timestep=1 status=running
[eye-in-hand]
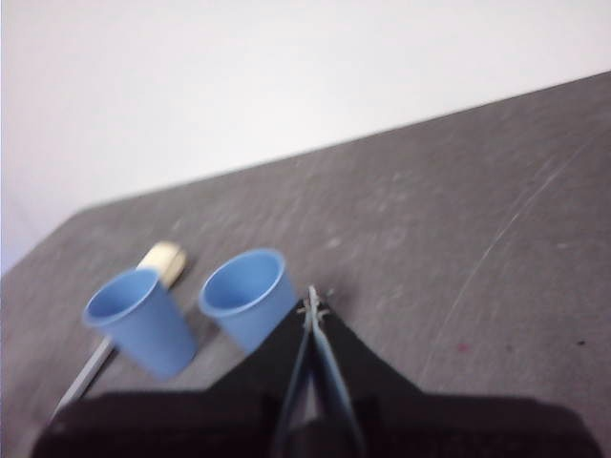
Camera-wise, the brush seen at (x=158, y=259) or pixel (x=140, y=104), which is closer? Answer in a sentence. Checking the brush seen at (x=158, y=259) against pixel (x=140, y=104), the one with less depth is the brush seen at (x=158, y=259).
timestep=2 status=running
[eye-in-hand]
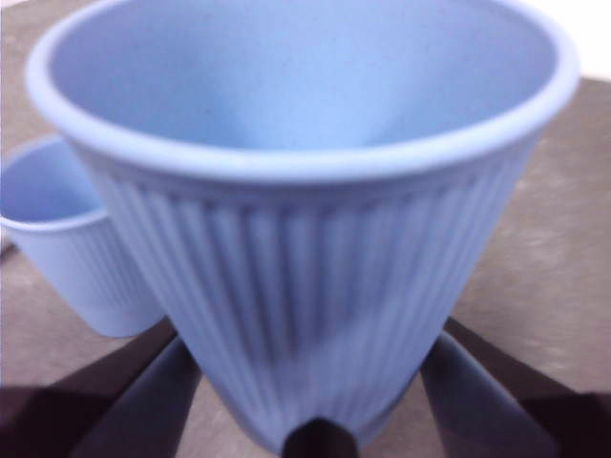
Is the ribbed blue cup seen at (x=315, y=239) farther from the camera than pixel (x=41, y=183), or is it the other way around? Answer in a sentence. Ranking the ribbed blue cup seen at (x=315, y=239) and pixel (x=41, y=183) by depth, the farther comes out as pixel (x=41, y=183).
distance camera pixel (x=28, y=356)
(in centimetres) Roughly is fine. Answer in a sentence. Pixel (x=28, y=356) appears at a camera distance of 26 cm.
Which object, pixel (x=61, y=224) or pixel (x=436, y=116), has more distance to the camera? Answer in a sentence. When pixel (x=61, y=224) and pixel (x=436, y=116) are compared by camera distance, the farther is pixel (x=61, y=224).
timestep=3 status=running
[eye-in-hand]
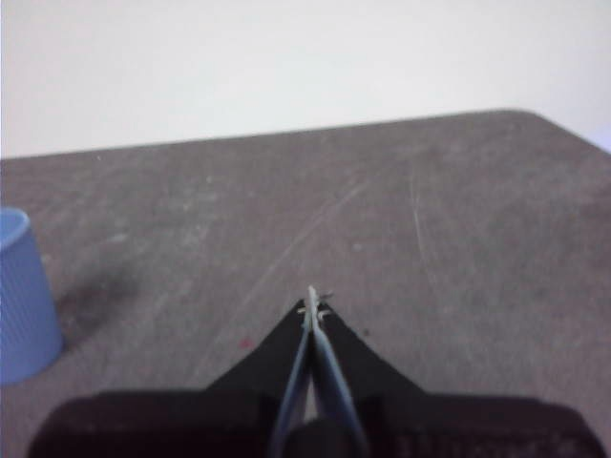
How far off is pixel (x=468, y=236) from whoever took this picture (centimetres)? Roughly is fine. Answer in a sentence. Pixel (x=468, y=236) sits 42 cm from the camera.
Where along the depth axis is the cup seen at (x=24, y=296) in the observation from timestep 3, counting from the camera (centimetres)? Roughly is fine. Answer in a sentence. The cup seen at (x=24, y=296) in the observation from timestep 3 sits 29 cm from the camera.
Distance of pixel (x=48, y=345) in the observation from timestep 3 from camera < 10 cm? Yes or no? No.
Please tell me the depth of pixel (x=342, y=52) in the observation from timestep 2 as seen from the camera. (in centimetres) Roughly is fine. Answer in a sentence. The camera sees pixel (x=342, y=52) in the observation from timestep 2 at a depth of 10 cm.
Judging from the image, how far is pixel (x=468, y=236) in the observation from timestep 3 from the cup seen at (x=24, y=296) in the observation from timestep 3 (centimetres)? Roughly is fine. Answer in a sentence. In the real scene, pixel (x=468, y=236) in the observation from timestep 3 and the cup seen at (x=24, y=296) in the observation from timestep 3 are separated by 37 cm, point to point.
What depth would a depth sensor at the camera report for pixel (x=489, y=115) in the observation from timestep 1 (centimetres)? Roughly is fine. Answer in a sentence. Pixel (x=489, y=115) in the observation from timestep 1 appears at a camera distance of 70 cm.
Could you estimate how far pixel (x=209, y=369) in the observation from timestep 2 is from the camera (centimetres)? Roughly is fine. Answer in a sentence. From where the picture was taken, pixel (x=209, y=369) in the observation from timestep 2 is about 8 cm away.
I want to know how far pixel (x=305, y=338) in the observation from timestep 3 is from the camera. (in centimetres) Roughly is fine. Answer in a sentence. Pixel (x=305, y=338) in the observation from timestep 3 is at a depth of 11 cm.
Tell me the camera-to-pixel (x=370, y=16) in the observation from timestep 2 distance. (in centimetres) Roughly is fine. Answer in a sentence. Seen from the camera, pixel (x=370, y=16) in the observation from timestep 2 lies at a depth of 9 cm.
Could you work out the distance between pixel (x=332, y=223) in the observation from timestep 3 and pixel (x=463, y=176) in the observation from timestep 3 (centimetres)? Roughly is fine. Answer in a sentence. The 3D distance between pixel (x=332, y=223) in the observation from timestep 3 and pixel (x=463, y=176) in the observation from timestep 3 comes to 19 cm.
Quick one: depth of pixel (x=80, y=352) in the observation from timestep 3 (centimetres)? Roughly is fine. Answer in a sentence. From the lens, pixel (x=80, y=352) in the observation from timestep 3 is about 33 cm away.
